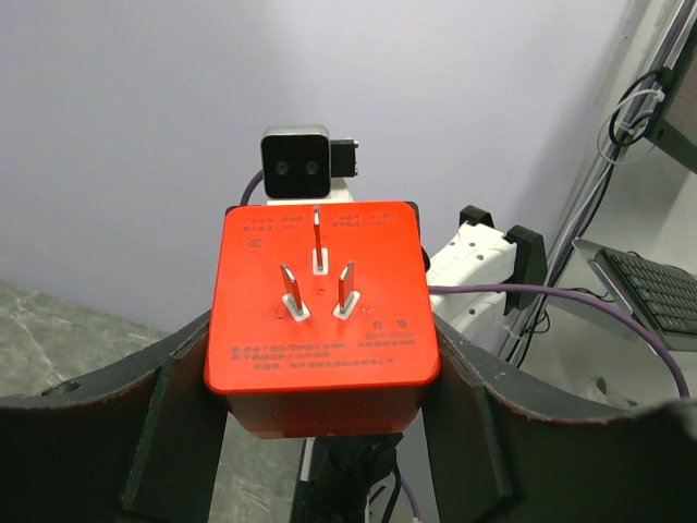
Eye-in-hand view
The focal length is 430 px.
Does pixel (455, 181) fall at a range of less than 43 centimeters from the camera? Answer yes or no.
no
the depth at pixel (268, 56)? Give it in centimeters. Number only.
62.9
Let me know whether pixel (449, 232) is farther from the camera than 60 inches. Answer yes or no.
no
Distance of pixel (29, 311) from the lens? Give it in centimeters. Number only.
64.4
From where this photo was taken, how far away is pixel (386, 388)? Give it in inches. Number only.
4.1
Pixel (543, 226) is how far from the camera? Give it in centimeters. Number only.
72.3
